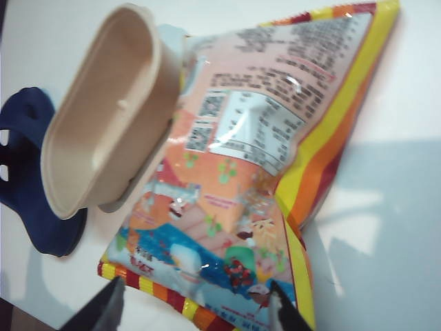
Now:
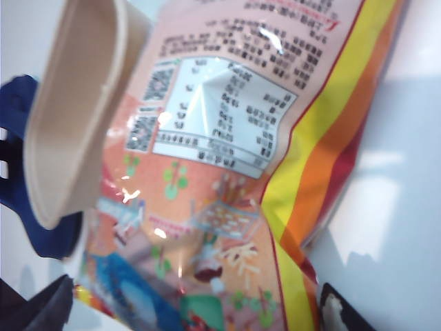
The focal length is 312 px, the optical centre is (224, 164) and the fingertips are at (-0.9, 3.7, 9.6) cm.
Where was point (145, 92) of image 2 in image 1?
[199, 110]
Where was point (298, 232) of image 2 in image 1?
[297, 217]
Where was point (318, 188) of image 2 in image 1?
[311, 189]
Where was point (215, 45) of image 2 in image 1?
[256, 84]
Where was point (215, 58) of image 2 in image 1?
[257, 93]
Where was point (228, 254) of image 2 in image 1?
[256, 224]
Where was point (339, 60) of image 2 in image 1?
[333, 101]
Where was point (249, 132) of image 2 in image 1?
[273, 143]
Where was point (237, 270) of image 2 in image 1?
[262, 235]
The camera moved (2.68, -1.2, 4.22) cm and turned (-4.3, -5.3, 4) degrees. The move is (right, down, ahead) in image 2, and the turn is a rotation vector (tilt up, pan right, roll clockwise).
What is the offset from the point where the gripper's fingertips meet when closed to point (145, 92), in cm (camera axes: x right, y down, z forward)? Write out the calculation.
Same point in image 1: (199, 110)
Lens distortion: small
Corrected for the turn = (199, 110) rotated by (4.3, 5.3, -4) degrees = (223, 87)
Disparity in x = 223 - 145 = 78 px
Pixels from centre = 223 - 224 = -1 px
Depth = (focal length · move right - pixels from centre · move ahead) / disparity = (312 · 2.68 - (-1) · 4.22) / 78 = (836.16 - (-4.22)) / 78 = 840.38 / 78 = 10.8 cm
Right of the camera = (x - centre x) · depth / focal length = (145 - 224) · 10.8 / 312 = -2.7 cm
Down from the camera = (y - centre y) · depth / focal length = (92 - 164) · 10.8 / 312 = -2.5 cm
Offset = (right, down, depth) - fingertips = (-2.7, -2.5, 10.8) - (-0.9, 3.7, 9.6) = (-1.8, -6.2, 1.2) cm
Between the fingers? no
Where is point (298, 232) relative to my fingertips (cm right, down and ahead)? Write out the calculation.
Same point in image 1: (297, 217)
Lens distortion: small
Corrected for the turn = (297, 217) rotated by (4.3, 5.3, -4) degrees = (330, 188)
Disparity in y = 188 - 232 = -44 px
Pixels from centre = 188 - 164 = 24 px
Depth = (focal length · move down - pixels from centre · move ahead) / disparity = (312 · (-1.2) - 24 · 4.22) / (-44) = (-374.4 - 101.28) / (-44) = -475.68 / (-44) = 10.8 cm
Right of the camera = (x - centre x) · depth / focal length = (298 - 224) · 10.8 / 312 = 2.6 cm
Down from the camera = (y - centre y) · depth / focal length = (232 - 164) · 10.8 / 312 = 2.4 cm
Offset = (right, down, depth) - fingertips = (2.6, 2.4, 10.8) - (-0.9, 3.7, 9.6) = (3.5, -1.3, 1.2) cm
Between the fingers? no
